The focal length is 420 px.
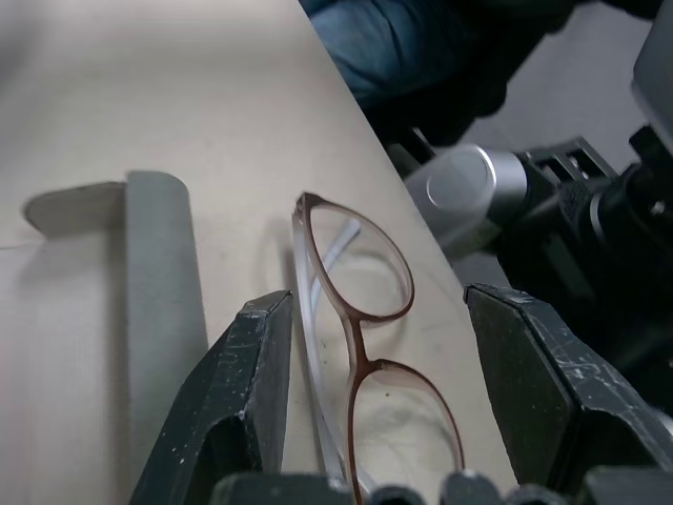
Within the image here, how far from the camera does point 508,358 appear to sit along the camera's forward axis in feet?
0.267

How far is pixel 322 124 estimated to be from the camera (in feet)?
0.676

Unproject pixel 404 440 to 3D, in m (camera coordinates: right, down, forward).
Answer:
(0.023, 0.063, 0.139)

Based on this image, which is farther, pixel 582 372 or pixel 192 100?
pixel 192 100

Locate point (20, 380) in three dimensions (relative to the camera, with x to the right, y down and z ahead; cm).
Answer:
(-10.4, 4.2, 13.5)

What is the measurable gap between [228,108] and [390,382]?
5.91 inches

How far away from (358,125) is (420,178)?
198 millimetres

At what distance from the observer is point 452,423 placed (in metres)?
0.144

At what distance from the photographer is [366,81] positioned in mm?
767

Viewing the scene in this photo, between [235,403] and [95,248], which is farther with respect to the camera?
[95,248]

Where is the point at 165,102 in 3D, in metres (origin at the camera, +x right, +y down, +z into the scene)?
(-0.084, -0.075, 0.203)

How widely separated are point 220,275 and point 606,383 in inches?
5.19

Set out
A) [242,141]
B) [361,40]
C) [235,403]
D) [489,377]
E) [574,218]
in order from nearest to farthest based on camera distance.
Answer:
[235,403] < [489,377] < [242,141] < [574,218] < [361,40]

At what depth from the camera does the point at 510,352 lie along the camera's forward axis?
0.080 m

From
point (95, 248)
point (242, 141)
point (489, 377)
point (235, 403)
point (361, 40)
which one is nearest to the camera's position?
point (235, 403)

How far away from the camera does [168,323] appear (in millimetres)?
117

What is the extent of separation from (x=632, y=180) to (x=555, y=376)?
0.258 meters

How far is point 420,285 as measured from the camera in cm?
16.9

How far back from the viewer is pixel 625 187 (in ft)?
0.870

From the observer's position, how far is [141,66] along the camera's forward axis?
0.214 meters

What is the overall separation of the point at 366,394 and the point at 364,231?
6.7cm

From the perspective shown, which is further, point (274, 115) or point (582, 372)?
point (274, 115)

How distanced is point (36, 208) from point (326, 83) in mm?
146
